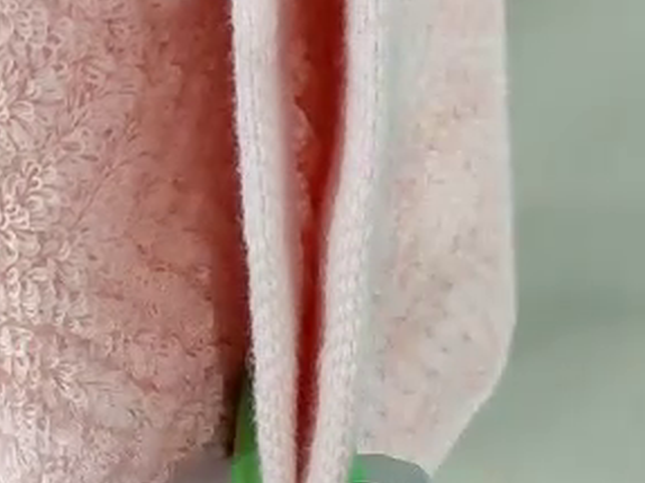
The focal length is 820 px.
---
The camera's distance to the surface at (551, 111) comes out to four hundred eighty-five millimetres.
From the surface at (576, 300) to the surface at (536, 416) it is ninety-one millimetres.
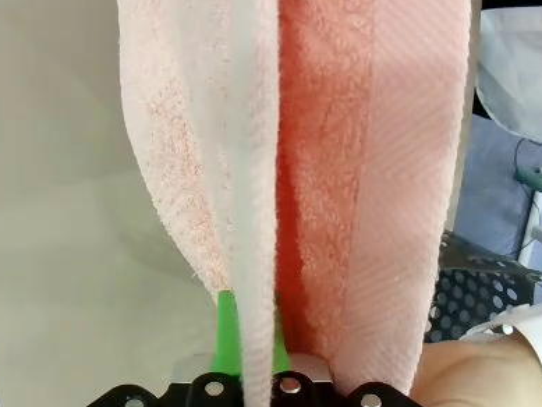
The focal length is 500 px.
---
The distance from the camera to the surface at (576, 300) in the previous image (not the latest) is five hundred seventeen millimetres.
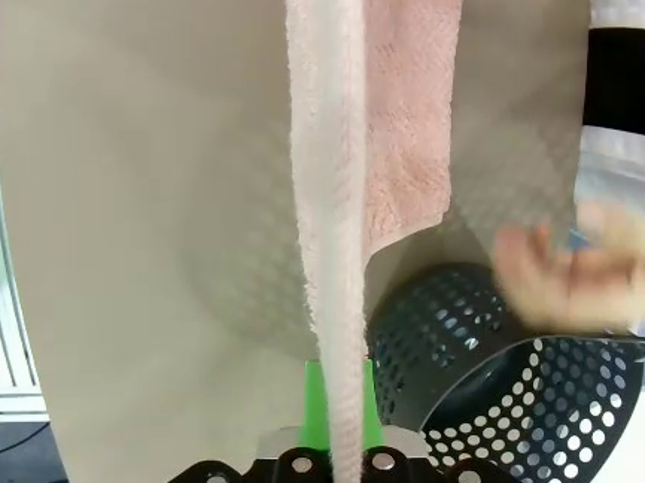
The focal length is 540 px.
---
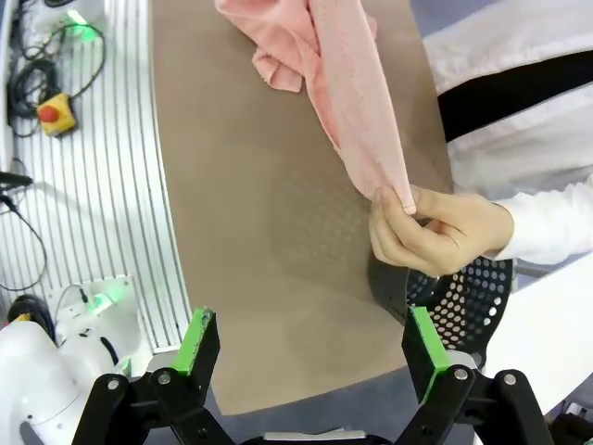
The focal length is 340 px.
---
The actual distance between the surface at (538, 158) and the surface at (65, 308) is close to one thousand twenty-five millimetres.
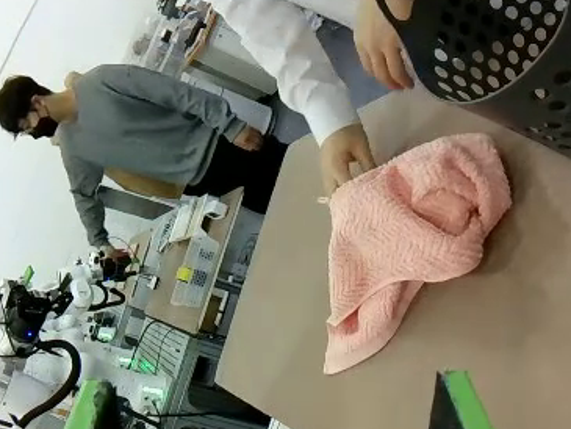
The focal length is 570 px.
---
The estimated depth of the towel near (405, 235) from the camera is six hundred sixty-six millimetres.
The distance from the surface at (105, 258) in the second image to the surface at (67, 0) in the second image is two hundred sixty-four millimetres.
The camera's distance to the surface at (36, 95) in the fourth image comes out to six hundred one millimetres.
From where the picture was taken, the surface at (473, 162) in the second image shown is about one thousand seven hundred twelve millimetres away.
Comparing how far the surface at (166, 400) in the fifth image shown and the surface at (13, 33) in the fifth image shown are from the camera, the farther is the surface at (13, 33) in the fifth image shown.
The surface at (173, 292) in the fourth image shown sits seven hundred eight millimetres from the camera.
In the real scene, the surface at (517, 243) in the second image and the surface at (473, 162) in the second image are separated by four hundred eighty-six millimetres, point to point.
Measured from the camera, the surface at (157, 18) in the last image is four thousand six hundred nineteen millimetres away.
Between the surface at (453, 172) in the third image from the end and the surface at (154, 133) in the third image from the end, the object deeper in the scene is the surface at (453, 172) in the third image from the end.
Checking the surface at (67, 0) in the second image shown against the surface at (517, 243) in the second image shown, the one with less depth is the surface at (67, 0) in the second image shown.
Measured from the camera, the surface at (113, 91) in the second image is four hundred forty-seven millimetres away.
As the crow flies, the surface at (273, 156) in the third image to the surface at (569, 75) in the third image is three hundred twenty-six millimetres.
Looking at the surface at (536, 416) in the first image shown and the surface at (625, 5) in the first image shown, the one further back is the surface at (536, 416) in the first image shown.
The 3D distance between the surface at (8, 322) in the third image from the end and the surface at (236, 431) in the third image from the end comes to three hundred twenty-eight millimetres.
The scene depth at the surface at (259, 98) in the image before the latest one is five hundred ninety-four millimetres.
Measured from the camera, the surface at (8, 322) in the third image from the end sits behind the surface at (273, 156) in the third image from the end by one hundred twenty-two millimetres.
